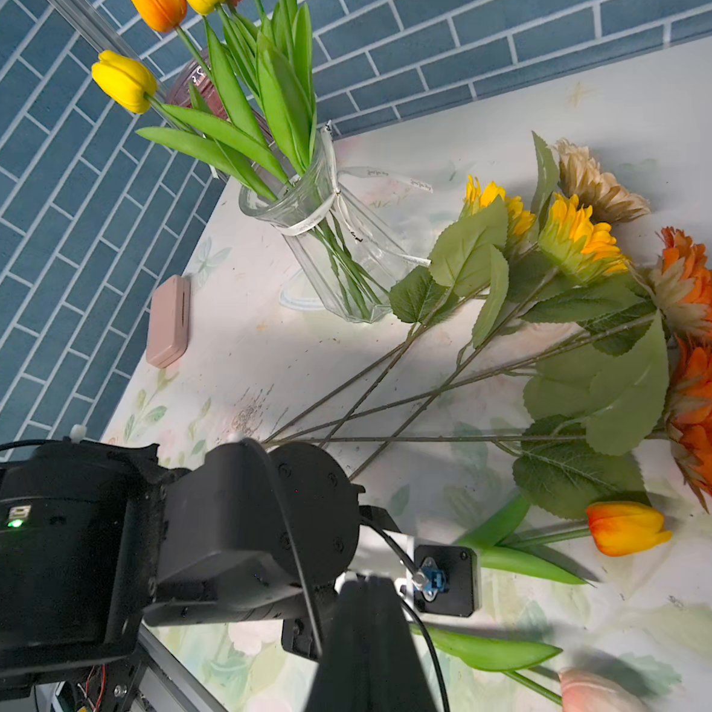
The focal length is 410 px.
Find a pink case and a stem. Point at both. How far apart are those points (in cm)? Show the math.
Pink case: at (168, 330), depth ≈ 66.1 cm
Stem: at (523, 680), depth ≈ 27.0 cm
Gap across the image ≈ 48.4 cm
Depth gap = 66.1 − 27.0 = 39.1 cm
Total distance = √(gap across the image² + depth gap²) = √(48.4² + 39.1²) = 62.2 cm
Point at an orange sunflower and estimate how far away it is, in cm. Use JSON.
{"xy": [692, 295], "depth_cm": 25.8}
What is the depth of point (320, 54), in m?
0.585
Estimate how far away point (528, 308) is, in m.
0.372
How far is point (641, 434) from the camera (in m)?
0.259
